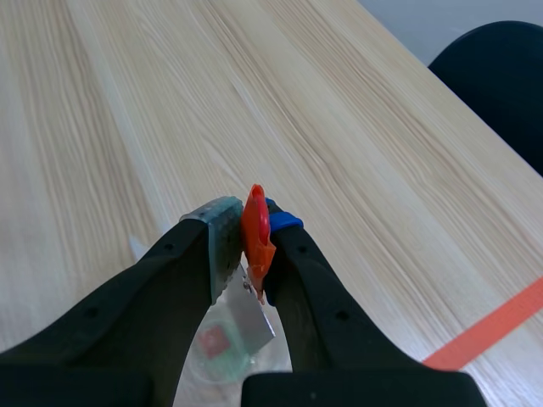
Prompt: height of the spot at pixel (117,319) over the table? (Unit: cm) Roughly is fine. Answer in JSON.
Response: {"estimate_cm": 22}

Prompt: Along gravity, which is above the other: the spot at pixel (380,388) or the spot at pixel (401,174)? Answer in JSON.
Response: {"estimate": "spot at pixel (380,388)"}

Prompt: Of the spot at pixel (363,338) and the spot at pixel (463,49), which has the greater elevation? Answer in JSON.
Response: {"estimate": "spot at pixel (363,338)"}

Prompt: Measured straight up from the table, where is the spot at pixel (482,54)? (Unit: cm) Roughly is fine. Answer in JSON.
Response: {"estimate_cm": 4}

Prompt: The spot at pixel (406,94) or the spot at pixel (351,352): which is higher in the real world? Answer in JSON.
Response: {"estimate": "spot at pixel (351,352)"}

